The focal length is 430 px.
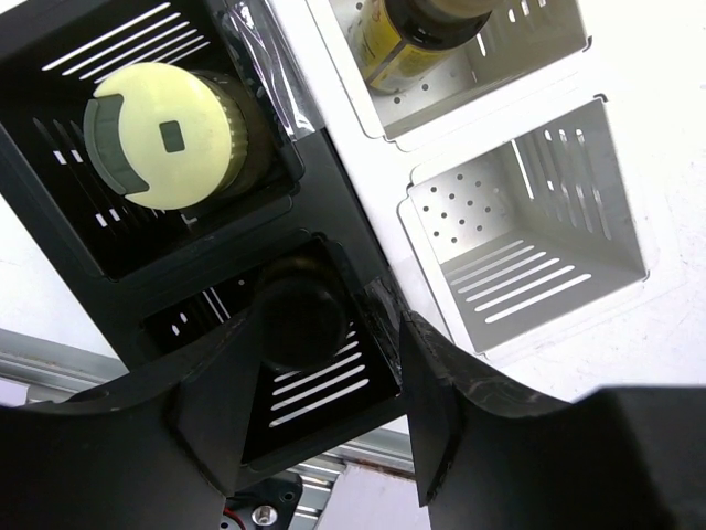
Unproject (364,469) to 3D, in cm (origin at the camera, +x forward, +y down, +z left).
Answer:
(34.4, 16.0, -1.6)

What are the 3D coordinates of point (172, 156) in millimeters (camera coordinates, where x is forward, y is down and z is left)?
(142, -37, 57)

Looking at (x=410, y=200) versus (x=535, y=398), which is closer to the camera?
(x=535, y=398)

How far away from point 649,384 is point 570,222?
9.02 inches

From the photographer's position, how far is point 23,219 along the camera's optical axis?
0.477 feet

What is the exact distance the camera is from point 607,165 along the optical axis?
0.162 m

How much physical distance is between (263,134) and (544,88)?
99mm

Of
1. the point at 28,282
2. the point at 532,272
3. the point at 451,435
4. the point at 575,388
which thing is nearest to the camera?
the point at 451,435

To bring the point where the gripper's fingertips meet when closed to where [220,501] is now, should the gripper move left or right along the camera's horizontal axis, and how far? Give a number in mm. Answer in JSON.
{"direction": "left", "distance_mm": 24}

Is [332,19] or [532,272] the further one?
[532,272]

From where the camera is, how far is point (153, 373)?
0.290 ft

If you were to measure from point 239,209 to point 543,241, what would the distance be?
163 millimetres

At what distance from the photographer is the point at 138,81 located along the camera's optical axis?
5.28 inches

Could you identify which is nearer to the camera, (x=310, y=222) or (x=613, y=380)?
(x=310, y=222)

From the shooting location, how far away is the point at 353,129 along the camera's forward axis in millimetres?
147

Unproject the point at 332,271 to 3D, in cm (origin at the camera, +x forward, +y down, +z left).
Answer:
(16.2, 0.1, 0.5)

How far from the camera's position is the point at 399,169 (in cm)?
15.2

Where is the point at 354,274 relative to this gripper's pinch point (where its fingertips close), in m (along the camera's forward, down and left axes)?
(0.012, -0.015, -0.009)

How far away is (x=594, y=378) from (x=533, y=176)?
204 millimetres

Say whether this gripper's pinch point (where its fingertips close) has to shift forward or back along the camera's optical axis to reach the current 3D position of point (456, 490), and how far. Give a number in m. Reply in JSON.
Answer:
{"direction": "back", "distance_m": 0.078}

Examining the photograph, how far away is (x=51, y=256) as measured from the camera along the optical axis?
0.150 m

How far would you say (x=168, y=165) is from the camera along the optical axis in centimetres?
14.2

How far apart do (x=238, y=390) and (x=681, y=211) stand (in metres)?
0.337

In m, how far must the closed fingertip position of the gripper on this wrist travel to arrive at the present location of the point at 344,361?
0.059

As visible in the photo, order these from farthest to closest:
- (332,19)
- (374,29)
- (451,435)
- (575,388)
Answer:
(575,388)
(374,29)
(332,19)
(451,435)

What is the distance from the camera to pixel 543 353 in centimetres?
33.1

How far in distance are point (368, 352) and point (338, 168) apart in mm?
85
